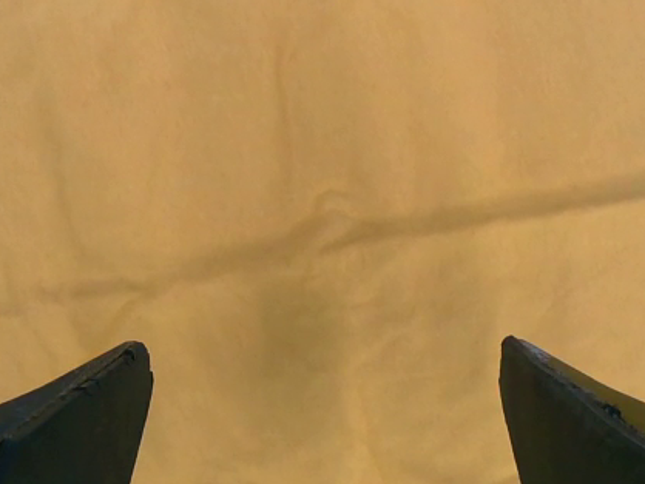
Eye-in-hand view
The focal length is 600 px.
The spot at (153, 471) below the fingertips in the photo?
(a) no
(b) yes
b
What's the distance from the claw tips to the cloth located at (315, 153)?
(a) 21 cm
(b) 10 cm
b
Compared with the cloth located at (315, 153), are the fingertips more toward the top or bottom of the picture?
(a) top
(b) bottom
b
